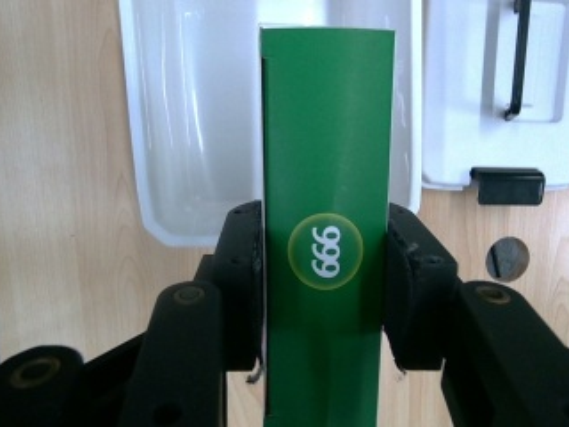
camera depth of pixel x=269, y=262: 3 inches.
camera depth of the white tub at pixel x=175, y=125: 14 inches.
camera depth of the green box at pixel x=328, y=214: 3 inches.
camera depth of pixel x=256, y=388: 16 inches.
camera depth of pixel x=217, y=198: 14 inches.
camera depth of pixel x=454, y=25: 13 inches.
